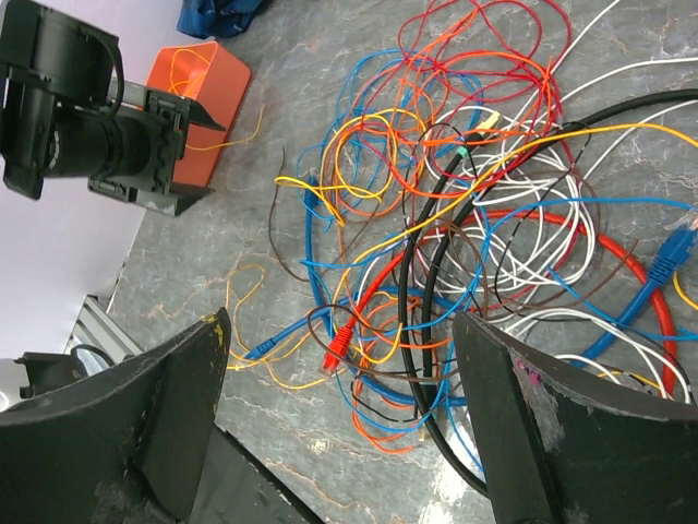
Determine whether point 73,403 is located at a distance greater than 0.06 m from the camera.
Yes.
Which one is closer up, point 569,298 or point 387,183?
Point 569,298 sits closer.
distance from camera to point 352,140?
Close to 0.425 m.
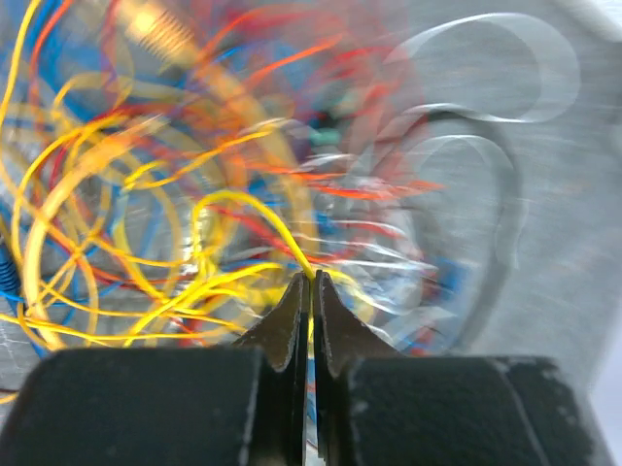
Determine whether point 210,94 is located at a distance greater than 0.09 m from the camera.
Yes.
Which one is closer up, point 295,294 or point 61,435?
Point 61,435 sits closer.
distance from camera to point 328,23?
Close to 0.232 m.
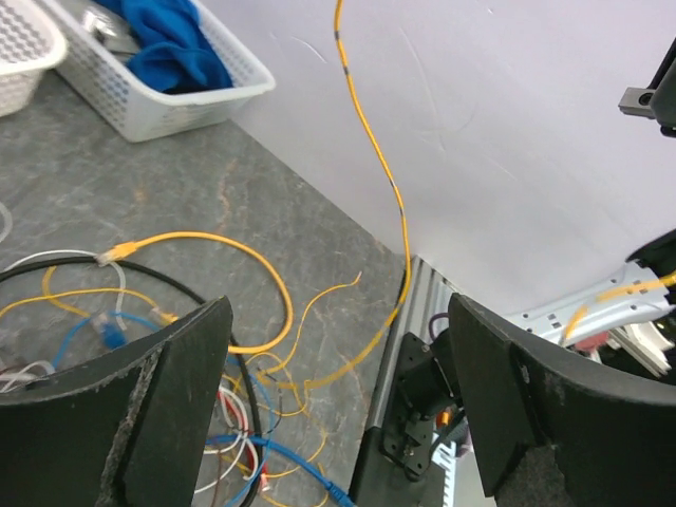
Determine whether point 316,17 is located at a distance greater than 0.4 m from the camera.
Yes.
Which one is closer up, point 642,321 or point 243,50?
Point 642,321 sits closer.
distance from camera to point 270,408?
Close to 0.418 m.
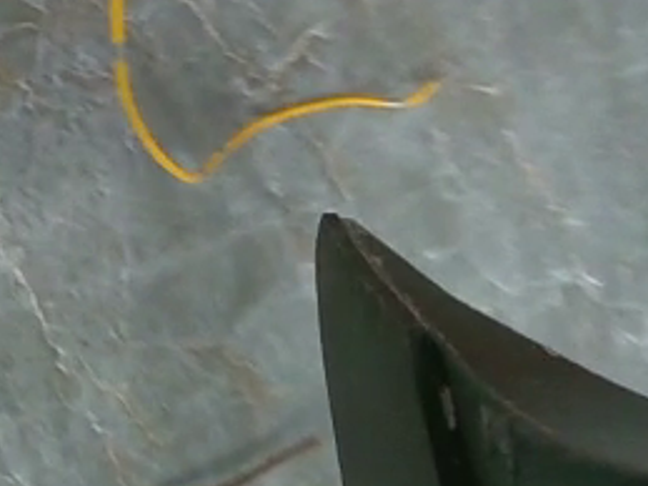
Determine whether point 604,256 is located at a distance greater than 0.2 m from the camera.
Yes.
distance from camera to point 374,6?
Close to 0.210 m.
